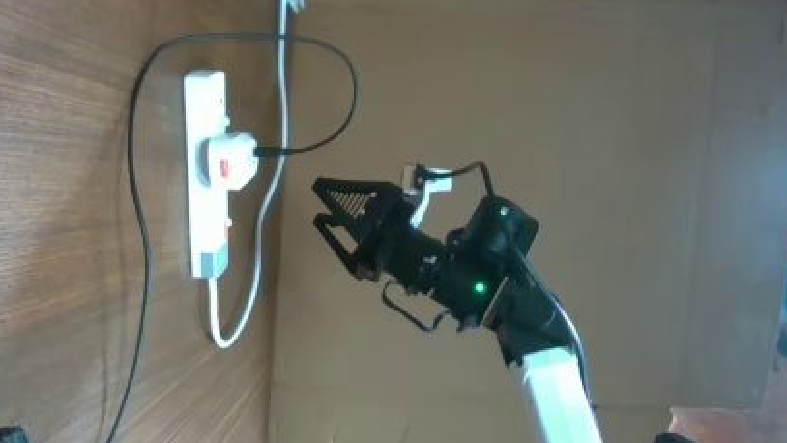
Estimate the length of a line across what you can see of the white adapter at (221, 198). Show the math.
Real size ≈ 20.1 cm
Endpoints: (218, 71), (224, 269)
Apparent size = √((224 - 218)² + (269 - 71)²) = 198 px
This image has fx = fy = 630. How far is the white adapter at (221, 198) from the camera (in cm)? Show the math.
Distance from the camera = focal length × real size / apparent size = 630 × 20.1 / 198 = 64.0 cm
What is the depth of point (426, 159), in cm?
97.6
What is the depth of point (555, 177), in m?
0.960
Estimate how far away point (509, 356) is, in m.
0.609
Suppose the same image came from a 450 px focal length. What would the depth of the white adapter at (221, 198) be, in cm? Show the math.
Distance from the camera = focal length × real size / apparent size = 450 × 20.1 / 198 = 45.7 cm
